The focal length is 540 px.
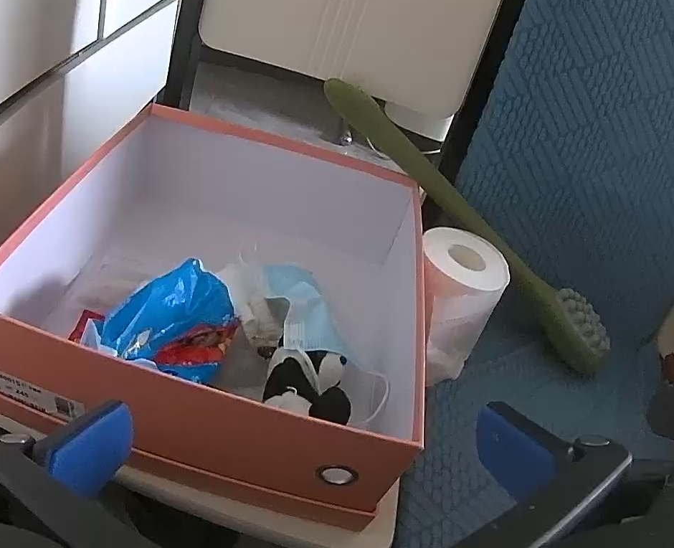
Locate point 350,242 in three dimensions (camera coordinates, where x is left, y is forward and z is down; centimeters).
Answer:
(-1.6, 61.5, -3.5)

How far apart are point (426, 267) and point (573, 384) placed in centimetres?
24.2

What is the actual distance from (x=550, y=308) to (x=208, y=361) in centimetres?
36.9

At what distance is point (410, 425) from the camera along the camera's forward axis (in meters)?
0.332

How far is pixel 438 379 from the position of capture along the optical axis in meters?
0.513

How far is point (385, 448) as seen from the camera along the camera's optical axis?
310mm

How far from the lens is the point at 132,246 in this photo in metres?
0.532

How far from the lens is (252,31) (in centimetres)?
53.4

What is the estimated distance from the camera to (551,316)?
1.857ft

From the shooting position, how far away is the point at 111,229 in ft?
1.752

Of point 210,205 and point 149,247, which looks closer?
point 149,247

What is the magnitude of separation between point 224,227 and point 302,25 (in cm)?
23.3

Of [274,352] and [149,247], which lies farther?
[149,247]

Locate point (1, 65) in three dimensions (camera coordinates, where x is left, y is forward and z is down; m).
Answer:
(0.318, 0.426, -0.203)

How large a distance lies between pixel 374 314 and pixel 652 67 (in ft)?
1.323

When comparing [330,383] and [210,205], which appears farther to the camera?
[210,205]

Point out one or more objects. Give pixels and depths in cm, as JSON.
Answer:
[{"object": "toilet paper roll", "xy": [464, 282], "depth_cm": 47.8}, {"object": "crumpled blue plastic bag", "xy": [171, 311], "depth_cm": 39.6}, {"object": "small black-and-white plush", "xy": [307, 379], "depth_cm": 41.1}, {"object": "orange box", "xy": [192, 404], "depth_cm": 30.3}, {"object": "pale blue face mask", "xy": [307, 311], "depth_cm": 44.7}]

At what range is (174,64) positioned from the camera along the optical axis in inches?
21.99
